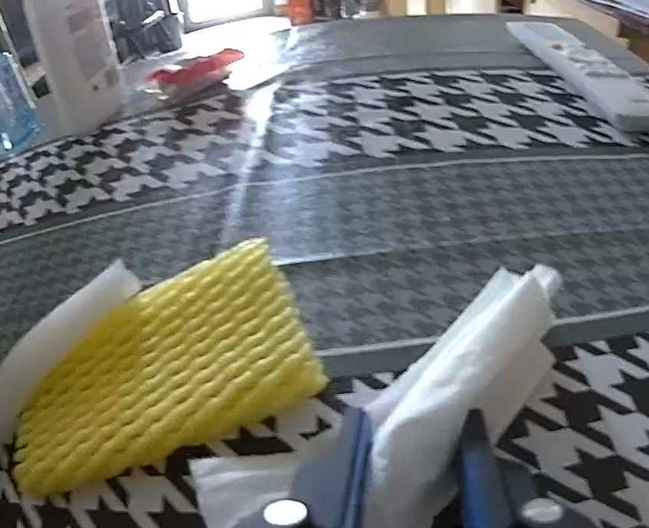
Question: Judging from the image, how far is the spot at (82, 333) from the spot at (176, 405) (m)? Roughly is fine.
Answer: About 0.05 m.

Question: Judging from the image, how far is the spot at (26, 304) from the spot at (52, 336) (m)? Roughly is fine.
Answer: About 0.07 m.

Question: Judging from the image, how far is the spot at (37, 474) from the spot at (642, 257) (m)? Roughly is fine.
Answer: About 0.24 m.

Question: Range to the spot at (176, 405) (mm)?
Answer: About 131 mm.

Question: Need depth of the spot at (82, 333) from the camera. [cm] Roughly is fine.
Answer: About 15 cm.

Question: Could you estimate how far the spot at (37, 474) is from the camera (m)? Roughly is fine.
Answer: About 0.12 m.

